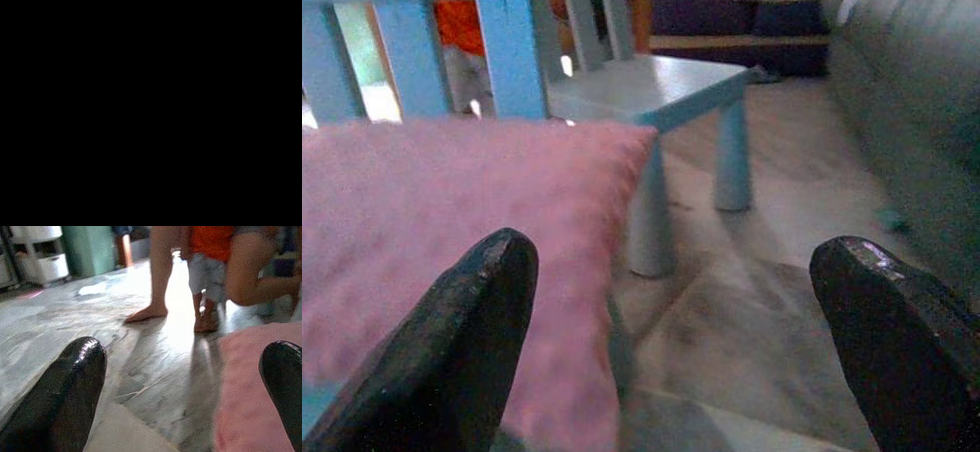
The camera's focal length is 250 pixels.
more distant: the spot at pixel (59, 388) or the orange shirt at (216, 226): the orange shirt at (216, 226)
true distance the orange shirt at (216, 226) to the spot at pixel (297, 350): 97.3 cm
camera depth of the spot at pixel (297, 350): 8.3 cm
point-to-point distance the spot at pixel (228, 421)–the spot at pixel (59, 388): 14.8 cm
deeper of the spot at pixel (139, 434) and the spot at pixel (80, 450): the spot at pixel (139, 434)
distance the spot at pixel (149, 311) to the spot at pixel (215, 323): 32.8 cm
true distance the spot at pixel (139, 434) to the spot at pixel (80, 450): 57.4 cm
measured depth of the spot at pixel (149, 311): 120.0 cm
